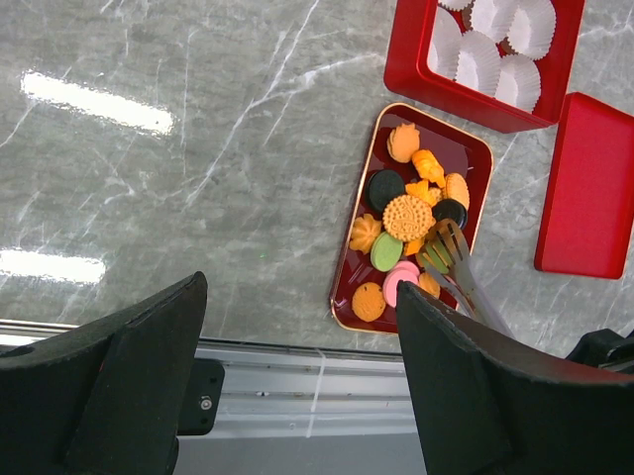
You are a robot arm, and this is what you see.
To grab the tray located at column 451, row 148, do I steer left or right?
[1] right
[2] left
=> [1]
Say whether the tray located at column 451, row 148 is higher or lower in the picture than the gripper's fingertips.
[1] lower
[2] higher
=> [2]
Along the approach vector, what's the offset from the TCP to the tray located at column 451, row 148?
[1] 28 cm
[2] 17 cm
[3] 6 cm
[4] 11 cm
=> [1]
